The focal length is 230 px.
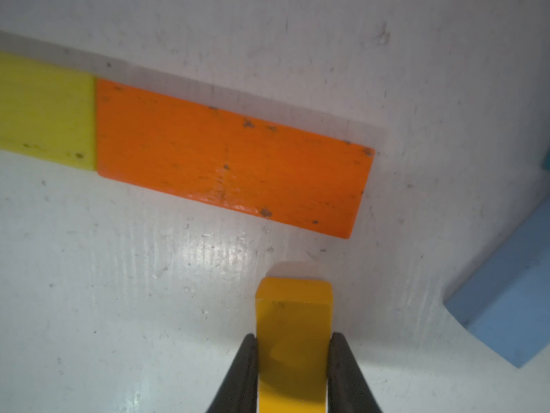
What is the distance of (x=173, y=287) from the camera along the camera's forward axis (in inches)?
3.89

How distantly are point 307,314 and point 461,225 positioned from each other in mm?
64

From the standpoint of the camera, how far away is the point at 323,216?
7.7 centimetres

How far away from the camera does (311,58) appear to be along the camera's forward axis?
0.247ft

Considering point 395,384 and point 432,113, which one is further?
point 395,384

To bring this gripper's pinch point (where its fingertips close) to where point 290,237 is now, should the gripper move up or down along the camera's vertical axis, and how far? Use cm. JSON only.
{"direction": "up", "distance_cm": 4.2}

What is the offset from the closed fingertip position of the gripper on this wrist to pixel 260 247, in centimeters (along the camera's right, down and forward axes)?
(-1.2, -3.8, 0.0)

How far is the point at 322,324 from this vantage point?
0.271 ft

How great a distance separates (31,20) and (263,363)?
0.136m

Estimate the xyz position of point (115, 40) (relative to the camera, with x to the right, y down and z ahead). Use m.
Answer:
(-0.053, -0.051, 0.079)

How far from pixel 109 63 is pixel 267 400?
12.9 cm

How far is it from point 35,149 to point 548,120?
0.550 ft

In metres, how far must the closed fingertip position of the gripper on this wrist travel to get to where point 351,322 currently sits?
0.028

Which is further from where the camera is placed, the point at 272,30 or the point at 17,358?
the point at 17,358

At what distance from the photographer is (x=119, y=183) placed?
89 millimetres

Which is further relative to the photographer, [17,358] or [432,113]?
[17,358]

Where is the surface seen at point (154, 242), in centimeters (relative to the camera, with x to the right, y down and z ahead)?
(-4.9, 1.4, 9.4)

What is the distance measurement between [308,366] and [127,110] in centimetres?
10.3

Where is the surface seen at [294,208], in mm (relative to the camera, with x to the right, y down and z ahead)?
(7, 1, 77)

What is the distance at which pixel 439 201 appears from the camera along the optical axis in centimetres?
8.2

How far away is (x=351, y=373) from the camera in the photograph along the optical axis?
6.9 centimetres

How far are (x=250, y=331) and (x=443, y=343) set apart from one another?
0.084 m

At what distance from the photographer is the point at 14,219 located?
3.75 inches

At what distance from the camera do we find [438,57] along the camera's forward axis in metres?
0.073

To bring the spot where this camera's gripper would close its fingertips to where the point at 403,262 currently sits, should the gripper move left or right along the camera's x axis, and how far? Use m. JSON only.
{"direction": "right", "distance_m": 0.044}
